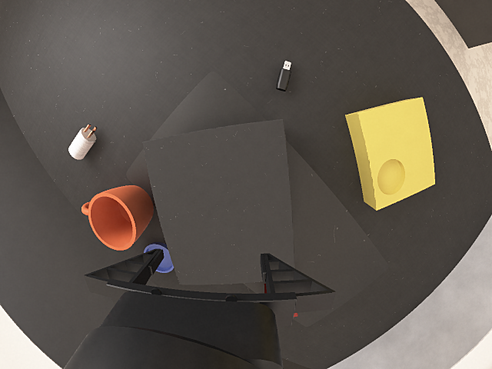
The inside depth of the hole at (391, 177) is 0.9 cm.
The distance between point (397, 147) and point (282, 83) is 17.1 cm.
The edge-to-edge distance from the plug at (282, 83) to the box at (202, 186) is 4.5 cm.
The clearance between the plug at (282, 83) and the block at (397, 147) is 8.8 cm.
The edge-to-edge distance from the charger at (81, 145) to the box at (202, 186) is 13.5 cm.
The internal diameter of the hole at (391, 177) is 4.9 cm.
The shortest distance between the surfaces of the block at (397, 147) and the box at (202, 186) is 10.0 cm.
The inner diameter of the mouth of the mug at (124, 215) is 7.3 cm.
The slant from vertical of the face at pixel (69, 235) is 0°.
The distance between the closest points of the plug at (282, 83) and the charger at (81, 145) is 27.2 cm.
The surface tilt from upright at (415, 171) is 90°.
